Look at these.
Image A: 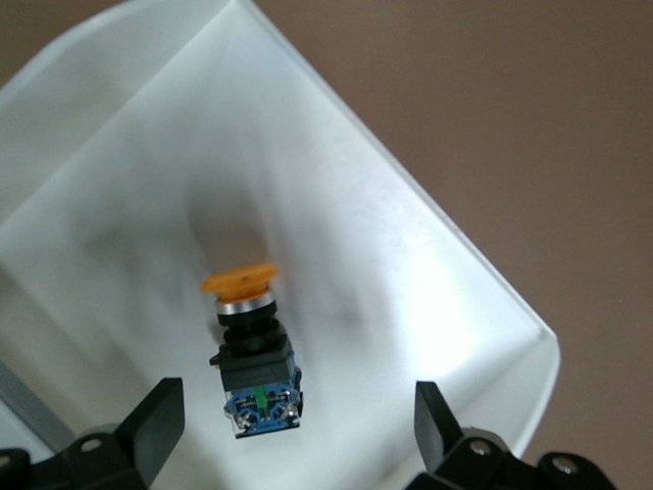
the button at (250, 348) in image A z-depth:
18.1 cm.
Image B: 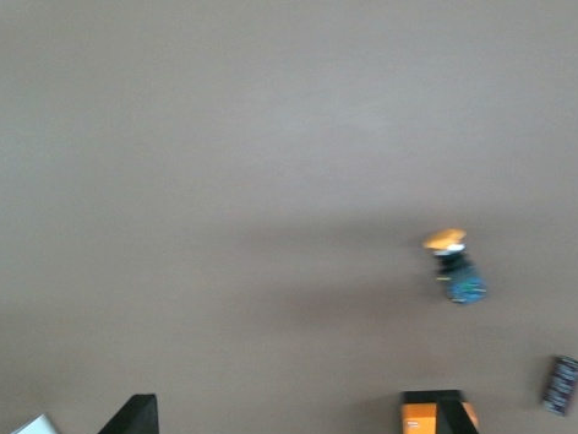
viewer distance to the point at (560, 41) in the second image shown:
47.2 cm.
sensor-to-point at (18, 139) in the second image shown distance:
57.8 cm.
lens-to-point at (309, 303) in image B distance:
55.0 cm.
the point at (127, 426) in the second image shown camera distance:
13.1 cm.
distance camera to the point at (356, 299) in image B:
54.0 cm.
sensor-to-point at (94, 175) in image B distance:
56.9 cm.
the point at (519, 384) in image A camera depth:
19.6 cm.
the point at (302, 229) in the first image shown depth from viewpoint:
20.6 cm.
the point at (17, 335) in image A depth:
21.3 cm.
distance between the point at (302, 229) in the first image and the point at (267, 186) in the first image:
2.9 cm.
